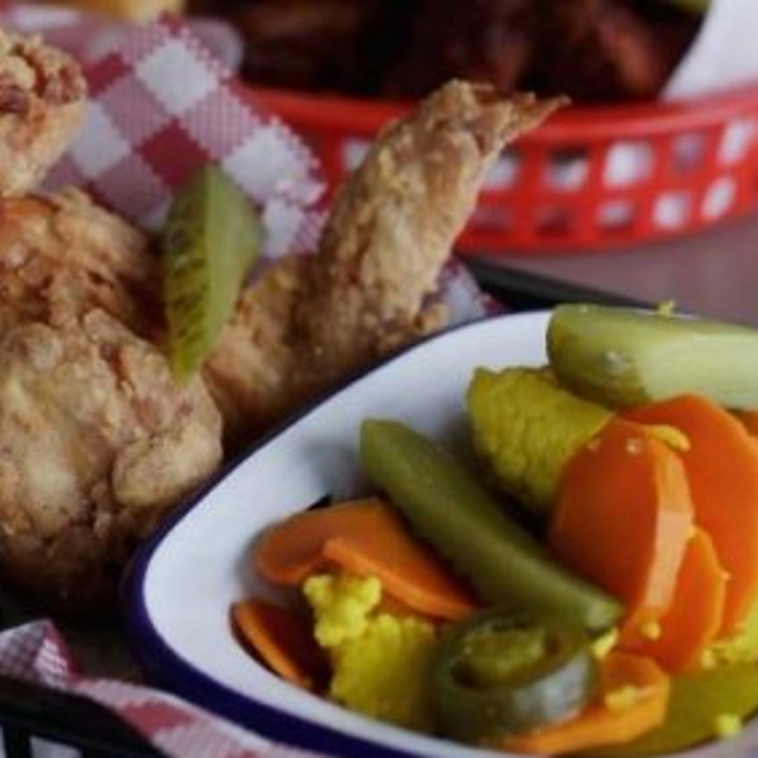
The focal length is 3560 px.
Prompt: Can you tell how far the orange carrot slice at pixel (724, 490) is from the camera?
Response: approximately 62.0 centimetres

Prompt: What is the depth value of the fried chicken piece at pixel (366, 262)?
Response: approximately 70.0 centimetres

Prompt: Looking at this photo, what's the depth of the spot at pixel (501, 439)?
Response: approximately 65.8 centimetres

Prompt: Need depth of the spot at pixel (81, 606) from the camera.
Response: approximately 67.0 centimetres

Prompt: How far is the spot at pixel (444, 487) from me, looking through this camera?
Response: approximately 64.8 centimetres

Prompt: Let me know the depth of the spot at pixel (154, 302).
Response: approximately 71.1 centimetres

